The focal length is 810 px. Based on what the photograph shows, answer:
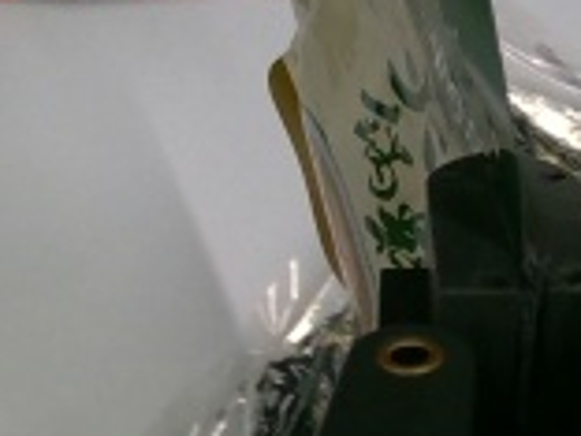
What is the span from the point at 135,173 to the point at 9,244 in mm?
51

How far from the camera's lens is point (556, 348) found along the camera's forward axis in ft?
0.254

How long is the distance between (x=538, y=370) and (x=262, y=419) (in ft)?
0.702

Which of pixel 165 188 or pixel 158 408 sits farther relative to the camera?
pixel 165 188

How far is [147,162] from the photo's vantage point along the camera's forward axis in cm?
33.2

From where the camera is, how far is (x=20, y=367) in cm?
30.5

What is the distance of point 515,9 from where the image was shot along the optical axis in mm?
363

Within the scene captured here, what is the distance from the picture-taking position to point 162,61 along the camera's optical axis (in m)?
0.349

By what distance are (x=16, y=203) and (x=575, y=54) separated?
0.244 m

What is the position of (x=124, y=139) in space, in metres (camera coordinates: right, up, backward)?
(-0.064, 0.032, -0.336)

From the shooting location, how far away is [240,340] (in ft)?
1.009

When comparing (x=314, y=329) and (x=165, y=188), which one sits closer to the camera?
(x=314, y=329)

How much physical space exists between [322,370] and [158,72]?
14.5 centimetres

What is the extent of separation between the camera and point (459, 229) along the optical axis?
0.089m

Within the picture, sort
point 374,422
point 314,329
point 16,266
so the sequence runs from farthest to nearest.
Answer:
1. point 16,266
2. point 314,329
3. point 374,422

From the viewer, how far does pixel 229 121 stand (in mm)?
340

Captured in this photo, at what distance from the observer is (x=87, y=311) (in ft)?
1.023

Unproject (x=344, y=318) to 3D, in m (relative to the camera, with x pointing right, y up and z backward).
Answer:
(0.020, -0.036, -0.293)

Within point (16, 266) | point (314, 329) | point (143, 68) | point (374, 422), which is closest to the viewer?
point (374, 422)

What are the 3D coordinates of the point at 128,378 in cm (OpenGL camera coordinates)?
(-5.5, -5.6, -30.3)

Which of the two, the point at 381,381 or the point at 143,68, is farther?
the point at 143,68
